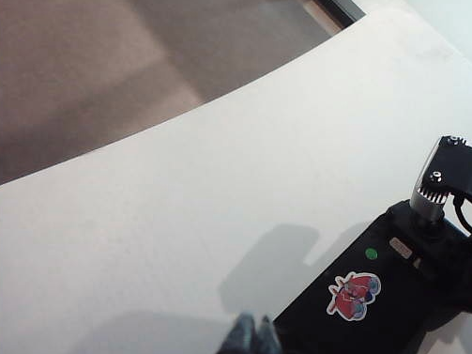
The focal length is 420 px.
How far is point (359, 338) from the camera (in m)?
0.311
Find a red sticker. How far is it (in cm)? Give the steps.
Location: (356, 290)
Edges: (351, 321), (356, 273)
Size in the image = √((356 − 351)² + (321 − 273)²) = 48 px
Actual size ≈ 3.7 cm
Distance from the camera = focal length × actual size ÷ size in the image = 420 × 3.7 ÷ 48 = 32.4 cm
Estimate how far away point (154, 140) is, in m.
0.399
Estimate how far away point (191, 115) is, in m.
0.425
